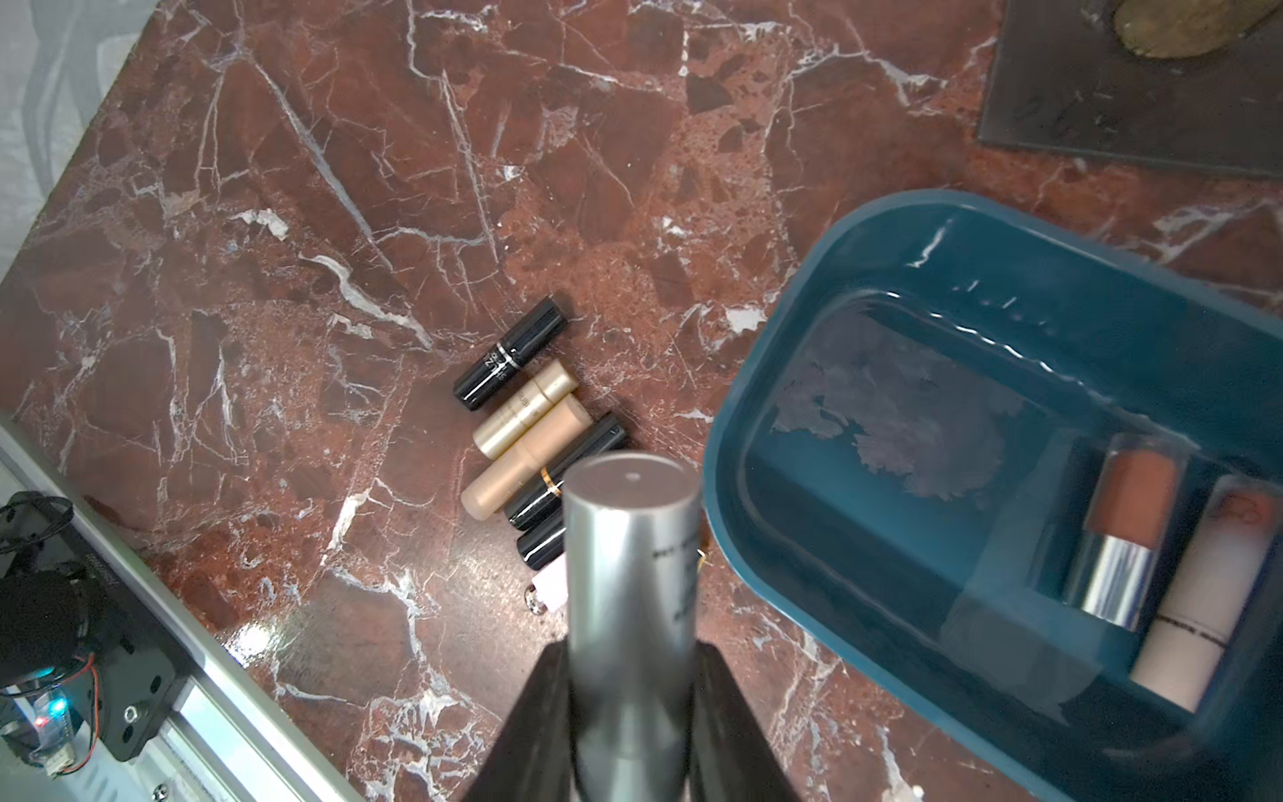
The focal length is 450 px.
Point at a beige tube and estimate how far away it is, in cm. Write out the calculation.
Pixel: (568, 419)
Edge pixels: (466, 511), (582, 406)
Span in pixels = √((582 − 466)² + (511 − 406)²) = 156 px
Real span ≈ 8.5 cm
Depth = focal length × real span ÷ span in pixels = 450 × 8.5 ÷ 156 = 24.5 cm
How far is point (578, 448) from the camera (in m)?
0.243
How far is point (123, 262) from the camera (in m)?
0.350
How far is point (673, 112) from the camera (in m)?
0.271
